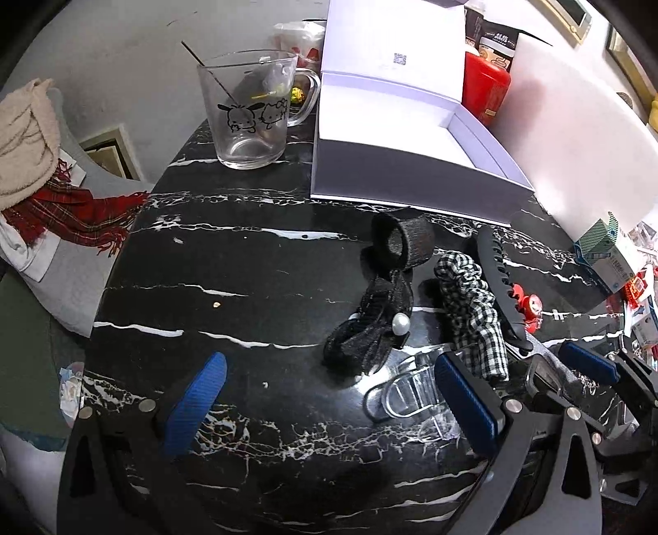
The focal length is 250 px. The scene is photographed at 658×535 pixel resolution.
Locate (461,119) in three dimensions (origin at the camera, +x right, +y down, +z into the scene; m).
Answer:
(0.209, -0.248, 0.296)

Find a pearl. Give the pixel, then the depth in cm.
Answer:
(401, 324), 12.2 cm

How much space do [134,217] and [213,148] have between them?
1.590 ft

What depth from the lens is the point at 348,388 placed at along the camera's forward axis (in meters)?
0.14

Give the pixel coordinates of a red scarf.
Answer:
(61,206)

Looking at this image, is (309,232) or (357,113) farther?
(357,113)

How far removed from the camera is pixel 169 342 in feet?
0.45

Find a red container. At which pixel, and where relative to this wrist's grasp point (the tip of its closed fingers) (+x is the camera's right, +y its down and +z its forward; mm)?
(485, 91), offset (256, -338, 132)

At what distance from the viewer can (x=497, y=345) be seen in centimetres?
11.5

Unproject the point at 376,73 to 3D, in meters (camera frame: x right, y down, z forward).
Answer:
(0.070, -0.297, 0.271)

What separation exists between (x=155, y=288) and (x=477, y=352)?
0.22 m

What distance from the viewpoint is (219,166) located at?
22.5 cm

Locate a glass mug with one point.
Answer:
(251, 111)

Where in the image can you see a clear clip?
(406, 390)

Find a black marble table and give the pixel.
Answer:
(230, 263)

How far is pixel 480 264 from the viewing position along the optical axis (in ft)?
0.54

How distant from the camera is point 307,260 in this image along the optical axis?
17.8cm

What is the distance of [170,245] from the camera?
0.17 m

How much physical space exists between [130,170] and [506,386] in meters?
1.03

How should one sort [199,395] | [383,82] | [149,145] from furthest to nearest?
[149,145] → [383,82] → [199,395]

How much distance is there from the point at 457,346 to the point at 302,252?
127 mm

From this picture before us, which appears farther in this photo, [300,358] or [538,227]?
[538,227]

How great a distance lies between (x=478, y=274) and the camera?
149 millimetres
